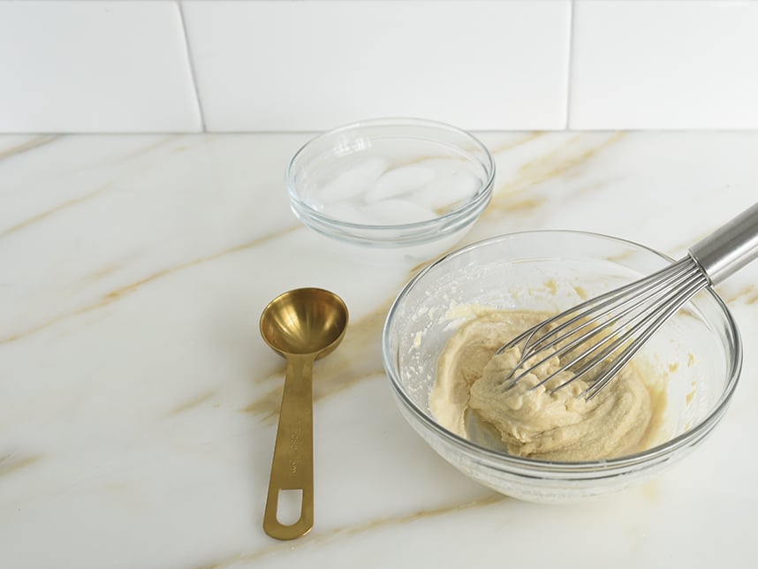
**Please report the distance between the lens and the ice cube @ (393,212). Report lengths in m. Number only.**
0.679

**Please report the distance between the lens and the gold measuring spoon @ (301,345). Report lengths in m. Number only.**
0.580

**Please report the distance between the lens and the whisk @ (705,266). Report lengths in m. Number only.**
0.505

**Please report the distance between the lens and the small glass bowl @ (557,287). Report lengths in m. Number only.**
0.604

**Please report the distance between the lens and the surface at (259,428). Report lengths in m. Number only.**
0.547

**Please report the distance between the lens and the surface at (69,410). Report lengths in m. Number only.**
0.552

